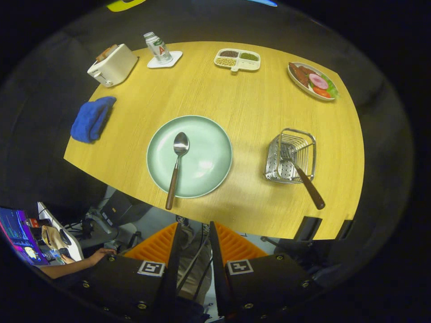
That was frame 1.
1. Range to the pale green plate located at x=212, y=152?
0.345 meters
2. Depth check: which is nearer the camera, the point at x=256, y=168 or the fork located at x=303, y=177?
The fork located at x=303, y=177
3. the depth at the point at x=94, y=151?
0.398 meters
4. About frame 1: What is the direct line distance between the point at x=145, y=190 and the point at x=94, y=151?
0.288 meters
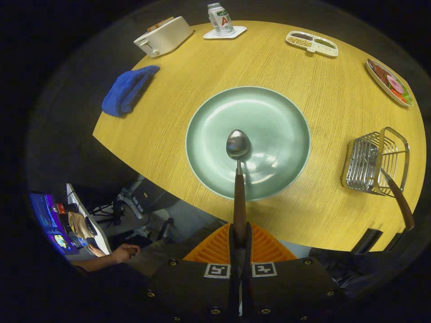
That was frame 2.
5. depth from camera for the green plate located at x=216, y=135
0.265 meters
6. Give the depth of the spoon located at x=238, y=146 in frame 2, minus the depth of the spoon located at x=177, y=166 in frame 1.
-0.121 meters
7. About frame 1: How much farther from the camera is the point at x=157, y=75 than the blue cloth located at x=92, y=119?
0.098 meters
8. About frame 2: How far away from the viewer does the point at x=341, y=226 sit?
0.167 meters
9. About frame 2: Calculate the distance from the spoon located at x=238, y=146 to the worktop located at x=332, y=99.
0.234 meters
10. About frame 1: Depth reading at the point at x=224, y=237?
0.110 meters
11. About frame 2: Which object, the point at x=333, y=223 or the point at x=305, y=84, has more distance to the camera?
The point at x=305, y=84
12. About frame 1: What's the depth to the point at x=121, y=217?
0.763 meters
